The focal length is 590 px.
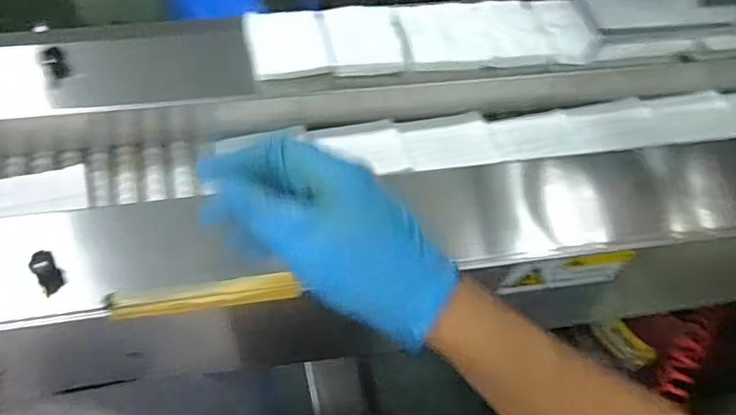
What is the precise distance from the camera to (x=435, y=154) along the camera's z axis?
0.60 m

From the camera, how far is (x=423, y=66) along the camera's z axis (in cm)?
60.8

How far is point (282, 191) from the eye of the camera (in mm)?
345

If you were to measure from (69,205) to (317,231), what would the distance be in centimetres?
28.5

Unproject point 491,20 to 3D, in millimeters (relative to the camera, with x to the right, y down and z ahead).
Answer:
(121, -189, 637)

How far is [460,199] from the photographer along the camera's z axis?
79.3 centimetres

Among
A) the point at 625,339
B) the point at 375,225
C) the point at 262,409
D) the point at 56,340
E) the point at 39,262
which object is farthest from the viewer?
the point at 625,339

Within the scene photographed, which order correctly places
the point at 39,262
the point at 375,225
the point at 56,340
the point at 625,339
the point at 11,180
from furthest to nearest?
the point at 625,339, the point at 56,340, the point at 11,180, the point at 39,262, the point at 375,225

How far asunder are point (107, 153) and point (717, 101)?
64.6cm

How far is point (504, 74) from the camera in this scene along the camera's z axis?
627 mm

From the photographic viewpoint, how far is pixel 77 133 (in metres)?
0.57

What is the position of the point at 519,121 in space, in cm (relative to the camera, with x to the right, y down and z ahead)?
(15.2, -8.8, 65.0)

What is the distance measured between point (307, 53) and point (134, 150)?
197 millimetres

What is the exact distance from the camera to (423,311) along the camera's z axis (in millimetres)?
339

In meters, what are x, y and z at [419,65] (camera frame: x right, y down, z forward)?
(0.047, -0.139, 0.606)

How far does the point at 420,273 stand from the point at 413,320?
2.6 centimetres

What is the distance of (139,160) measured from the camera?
56.6cm

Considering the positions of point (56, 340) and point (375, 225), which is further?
point (56, 340)

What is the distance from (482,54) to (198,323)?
1.359 ft

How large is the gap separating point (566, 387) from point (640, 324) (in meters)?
0.95

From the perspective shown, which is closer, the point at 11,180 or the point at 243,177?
the point at 243,177

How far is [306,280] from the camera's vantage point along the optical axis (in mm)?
342

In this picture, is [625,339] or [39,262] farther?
[625,339]
